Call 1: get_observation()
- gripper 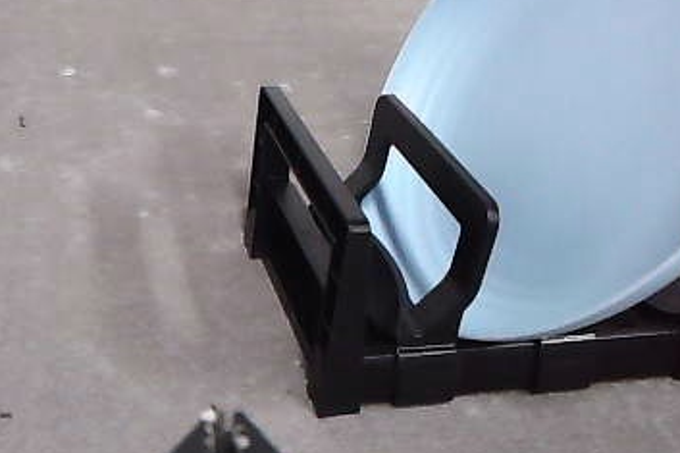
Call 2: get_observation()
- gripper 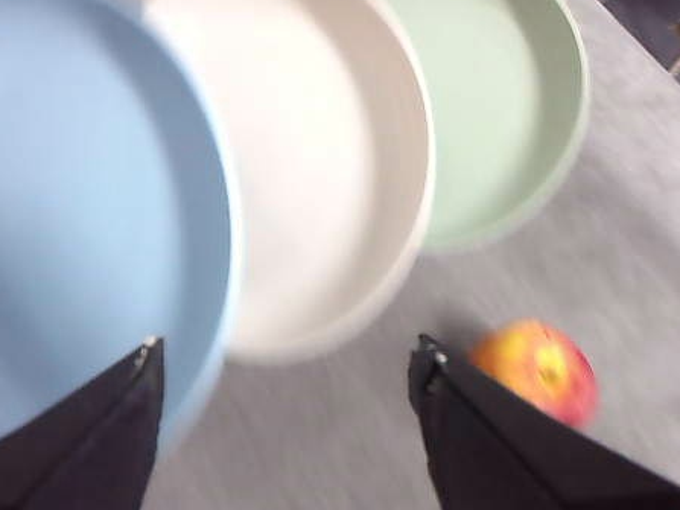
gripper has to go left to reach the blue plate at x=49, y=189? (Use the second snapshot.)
yes
